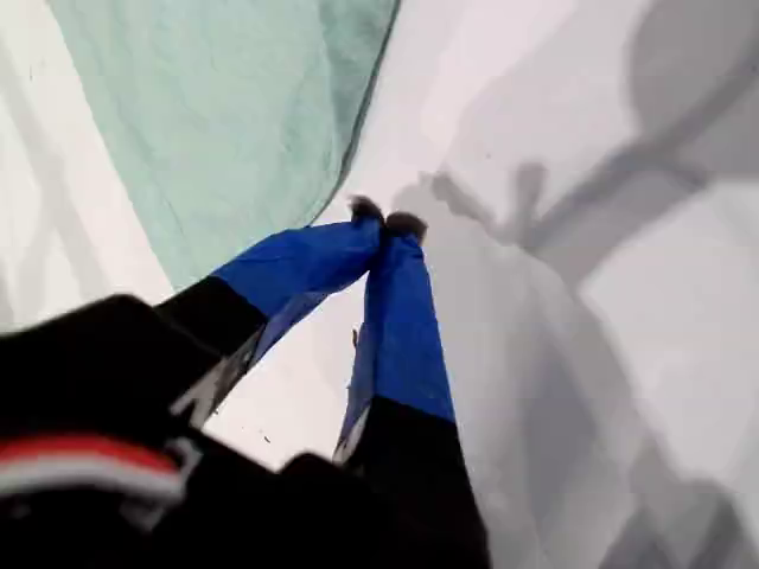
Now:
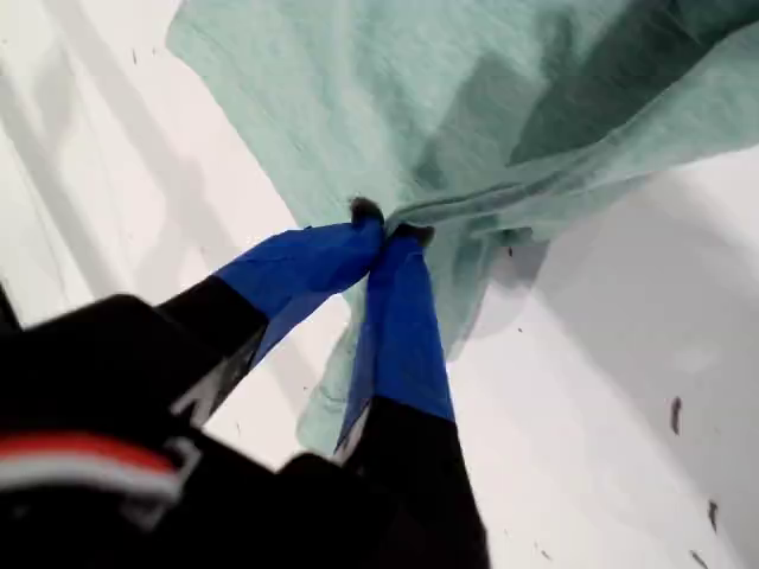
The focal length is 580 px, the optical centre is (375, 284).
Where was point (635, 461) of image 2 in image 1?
[324, 317]
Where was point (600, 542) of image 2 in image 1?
[309, 411]
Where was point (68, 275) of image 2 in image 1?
out of view
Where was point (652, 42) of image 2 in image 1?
out of view
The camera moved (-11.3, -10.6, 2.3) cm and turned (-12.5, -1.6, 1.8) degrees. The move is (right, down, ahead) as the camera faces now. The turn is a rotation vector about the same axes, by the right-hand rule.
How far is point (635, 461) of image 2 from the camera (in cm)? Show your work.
Same point in image 1: (324, 317)
Lens distortion: small
Without the rotation = (324, 317) rotated by (12.5, 1.6, -1.8) degrees = (339, 191)
Shift in x = 339 - 635 = -296 px
Pixels from centre = 339 - 375 = -36 px
Depth = (focal length * move right - pixels from centre * move ahead) / shift = (580 * (-11.3) - (-36) * 2.3) / (-296) = (-6554 - (-82.8)) / (-296) = -6471.2 / (-296) = 21.9 cm
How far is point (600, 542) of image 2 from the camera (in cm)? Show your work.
Same point in image 1: (309, 411)
Lens distortion: small
Without the rotation = (309, 411) rotated by (12.5, 1.6, -1.8) degrees = (329, 284)
Shift in x = 329 - 600 = -271 px
Pixels from centre = 329 - 375 = -46 px
Depth = (focal length * move right - pixels from centre * move ahead) / shift = (580 * (-11.3) - (-46) * 2.3) / (-271) = (-6554 - (-105.8)) / (-271) = -6448.2 / (-271) = 23.8 cm
